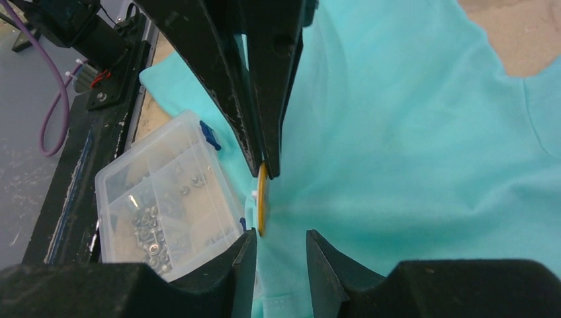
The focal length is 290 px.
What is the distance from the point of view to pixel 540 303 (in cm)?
3.1

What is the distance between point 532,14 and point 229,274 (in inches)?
13.31

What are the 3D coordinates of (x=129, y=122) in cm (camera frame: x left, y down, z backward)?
(22.7, -5.8, -41.7)

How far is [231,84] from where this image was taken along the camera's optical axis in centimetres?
11.5

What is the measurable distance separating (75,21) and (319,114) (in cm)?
36.9

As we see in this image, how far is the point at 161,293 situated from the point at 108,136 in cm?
44.3

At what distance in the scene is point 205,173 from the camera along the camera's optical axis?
267 mm

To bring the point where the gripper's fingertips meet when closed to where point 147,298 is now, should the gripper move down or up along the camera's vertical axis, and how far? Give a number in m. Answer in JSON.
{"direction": "up", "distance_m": 0.019}

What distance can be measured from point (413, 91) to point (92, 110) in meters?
0.460

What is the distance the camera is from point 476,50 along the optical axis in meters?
0.254

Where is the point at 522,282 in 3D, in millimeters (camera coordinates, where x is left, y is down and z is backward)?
(-27, 14, -33)

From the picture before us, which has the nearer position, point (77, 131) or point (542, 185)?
point (542, 185)

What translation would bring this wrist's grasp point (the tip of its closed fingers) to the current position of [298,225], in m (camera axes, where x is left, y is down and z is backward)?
(-0.013, 0.019, -0.106)

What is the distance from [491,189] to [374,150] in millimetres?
90

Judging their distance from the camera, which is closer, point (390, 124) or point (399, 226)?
point (399, 226)

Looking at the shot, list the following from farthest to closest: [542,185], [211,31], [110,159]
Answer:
[110,159], [542,185], [211,31]

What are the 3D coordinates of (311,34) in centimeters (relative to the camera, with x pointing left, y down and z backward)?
(-3.2, -15.4, -34.4)

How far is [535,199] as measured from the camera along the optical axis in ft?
0.627

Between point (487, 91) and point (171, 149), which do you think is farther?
point (171, 149)

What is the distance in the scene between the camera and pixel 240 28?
10.6 cm

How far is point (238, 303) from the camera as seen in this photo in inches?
3.11

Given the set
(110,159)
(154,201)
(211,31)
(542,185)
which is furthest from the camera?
(110,159)

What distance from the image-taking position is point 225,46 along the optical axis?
0.340 ft

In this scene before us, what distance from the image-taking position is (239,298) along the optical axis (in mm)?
81

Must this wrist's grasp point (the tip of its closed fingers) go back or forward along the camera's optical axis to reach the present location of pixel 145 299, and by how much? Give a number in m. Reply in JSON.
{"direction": "back", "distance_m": 0.112}

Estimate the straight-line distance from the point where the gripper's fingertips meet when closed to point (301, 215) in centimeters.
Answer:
11.0

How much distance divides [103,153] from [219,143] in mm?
208
